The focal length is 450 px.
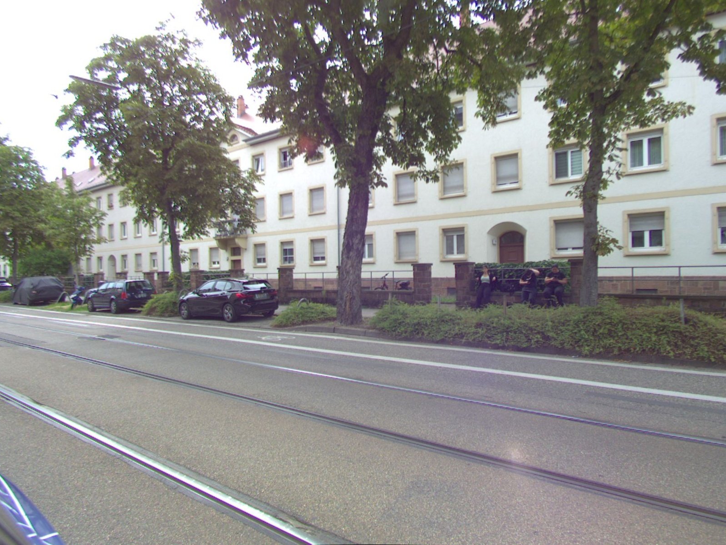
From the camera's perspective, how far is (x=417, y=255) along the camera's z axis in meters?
22.9

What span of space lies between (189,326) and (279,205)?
54.7 feet

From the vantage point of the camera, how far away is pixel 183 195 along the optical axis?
17.3 meters

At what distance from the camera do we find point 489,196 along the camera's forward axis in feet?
67.4

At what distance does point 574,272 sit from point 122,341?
38.6 feet

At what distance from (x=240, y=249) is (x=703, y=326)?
98.6 feet

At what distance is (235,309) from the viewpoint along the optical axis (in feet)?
48.3

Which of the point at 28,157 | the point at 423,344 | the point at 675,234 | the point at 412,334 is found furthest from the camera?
the point at 28,157

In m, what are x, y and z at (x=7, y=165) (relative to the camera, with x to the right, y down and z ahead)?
(-23.68, -6.93, 30.57)

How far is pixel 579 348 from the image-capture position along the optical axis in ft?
26.5

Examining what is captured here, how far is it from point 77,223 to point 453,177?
19.7 m

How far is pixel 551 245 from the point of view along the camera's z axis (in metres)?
18.9

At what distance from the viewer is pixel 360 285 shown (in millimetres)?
12489

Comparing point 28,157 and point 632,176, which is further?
point 28,157

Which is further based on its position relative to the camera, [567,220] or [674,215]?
[567,220]

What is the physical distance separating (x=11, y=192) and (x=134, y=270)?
1307 centimetres

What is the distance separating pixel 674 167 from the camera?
16.2m

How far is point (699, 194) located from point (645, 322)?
11131 millimetres

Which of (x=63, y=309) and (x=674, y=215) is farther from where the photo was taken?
(x=63, y=309)

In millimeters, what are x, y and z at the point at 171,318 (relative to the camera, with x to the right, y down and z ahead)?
(-7186, 1678, 17164)

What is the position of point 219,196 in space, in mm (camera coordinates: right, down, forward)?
(-5265, -2722, 16755)

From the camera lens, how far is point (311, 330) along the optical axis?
12060 mm

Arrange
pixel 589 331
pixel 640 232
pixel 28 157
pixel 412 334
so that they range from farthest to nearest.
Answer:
pixel 28 157
pixel 640 232
pixel 412 334
pixel 589 331
